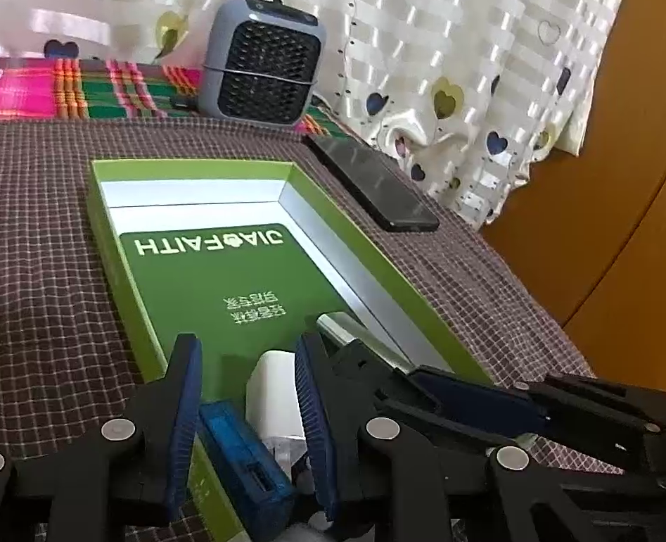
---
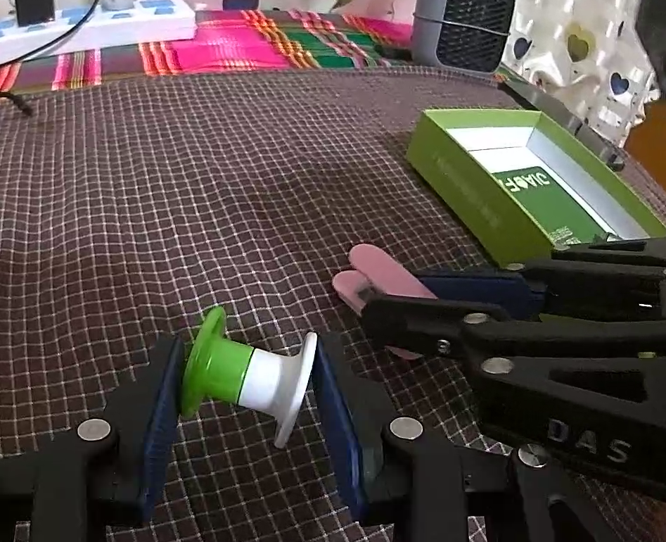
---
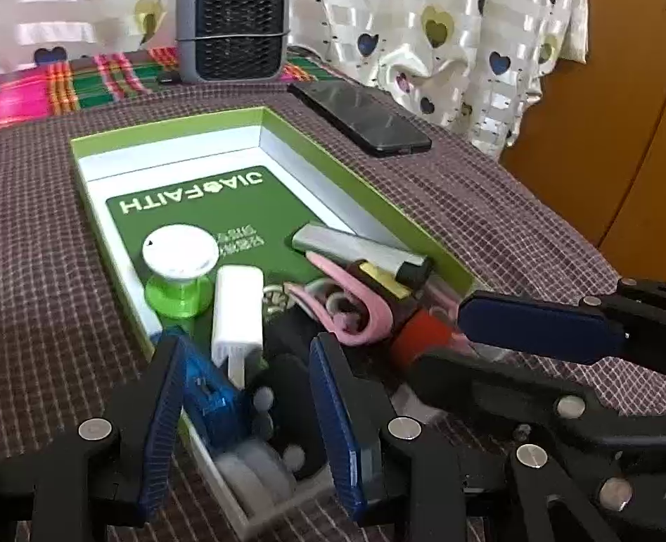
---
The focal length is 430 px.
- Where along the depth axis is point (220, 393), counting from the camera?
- 5.3 inches
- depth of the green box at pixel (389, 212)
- 9.5 inches
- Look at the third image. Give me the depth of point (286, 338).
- 6.9 inches
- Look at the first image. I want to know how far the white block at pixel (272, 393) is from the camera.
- 6.2 inches
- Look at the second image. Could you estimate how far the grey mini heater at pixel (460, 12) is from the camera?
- 14.2 inches
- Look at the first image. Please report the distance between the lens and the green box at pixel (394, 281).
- 9.9 inches
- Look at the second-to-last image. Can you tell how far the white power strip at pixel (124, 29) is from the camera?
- 12.3 inches
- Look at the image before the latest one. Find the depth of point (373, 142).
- 10.9 inches
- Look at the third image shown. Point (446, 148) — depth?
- 15.9 inches
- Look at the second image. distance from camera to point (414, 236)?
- 8.7 inches
